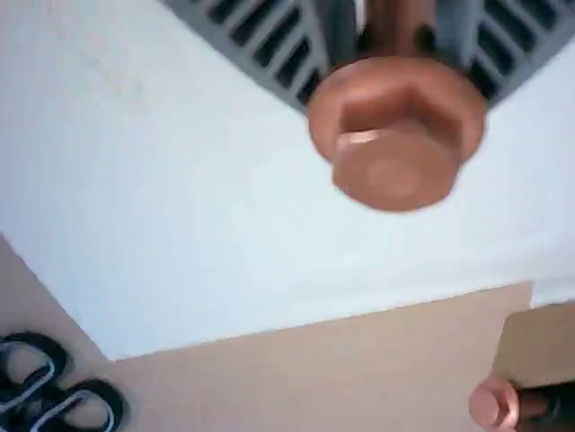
measured depth of the surface at (173,357): 0.234 metres
closer one (the surface at (208,191), the surface at (161,411)): the surface at (208,191)
the surface at (181,412) depth from viewpoint: 0.241 metres
the surface at (204,185) to the surface at (303,406) dist: 0.142 metres
the surface at (204,185) distance from viewpoint: 0.198 metres
lens-to-surface at (303,406) distance: 0.239 metres
camera depth of the surface at (192,414): 0.242 metres
